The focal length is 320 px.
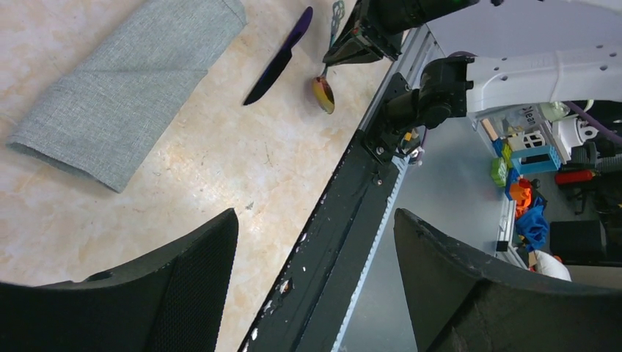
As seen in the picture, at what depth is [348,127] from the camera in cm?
50.5

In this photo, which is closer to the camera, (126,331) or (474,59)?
(126,331)

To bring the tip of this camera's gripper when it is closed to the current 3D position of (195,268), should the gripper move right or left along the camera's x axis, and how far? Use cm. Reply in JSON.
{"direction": "left", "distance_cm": 3.6}

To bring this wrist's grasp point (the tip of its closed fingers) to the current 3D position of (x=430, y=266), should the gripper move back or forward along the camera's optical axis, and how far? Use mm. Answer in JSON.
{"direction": "back", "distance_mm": 47}

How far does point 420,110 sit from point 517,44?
0.385 meters

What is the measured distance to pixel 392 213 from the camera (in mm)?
535

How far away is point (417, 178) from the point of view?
0.606m

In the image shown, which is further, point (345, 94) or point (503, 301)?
point (345, 94)

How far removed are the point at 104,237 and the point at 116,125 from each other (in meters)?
0.098

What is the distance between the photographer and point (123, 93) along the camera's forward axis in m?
0.276

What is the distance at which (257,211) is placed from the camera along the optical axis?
1.229 feet

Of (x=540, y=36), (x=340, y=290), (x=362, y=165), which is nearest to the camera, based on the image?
(x=340, y=290)

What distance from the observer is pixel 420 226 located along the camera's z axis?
117 millimetres

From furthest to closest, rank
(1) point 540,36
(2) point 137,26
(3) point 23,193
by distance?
(1) point 540,36, (2) point 137,26, (3) point 23,193

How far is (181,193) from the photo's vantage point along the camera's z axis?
0.321 m

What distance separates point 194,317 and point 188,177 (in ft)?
0.841

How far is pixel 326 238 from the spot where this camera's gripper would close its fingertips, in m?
0.293

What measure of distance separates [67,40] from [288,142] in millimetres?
245

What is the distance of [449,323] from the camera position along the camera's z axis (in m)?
0.088

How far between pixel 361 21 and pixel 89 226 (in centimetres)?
35.4

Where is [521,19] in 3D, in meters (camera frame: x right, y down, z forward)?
(0.421, -0.321, 0.641)

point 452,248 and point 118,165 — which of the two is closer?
point 452,248

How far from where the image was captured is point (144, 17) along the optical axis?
30.2 centimetres

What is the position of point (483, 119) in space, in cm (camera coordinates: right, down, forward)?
(44.6, -15.0, 84.3)

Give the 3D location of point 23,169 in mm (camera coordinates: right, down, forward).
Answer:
(-229, -6, 246)

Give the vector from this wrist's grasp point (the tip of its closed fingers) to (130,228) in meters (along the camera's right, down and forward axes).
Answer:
(-0.169, 0.029, 0.138)

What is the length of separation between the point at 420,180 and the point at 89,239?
52.5cm
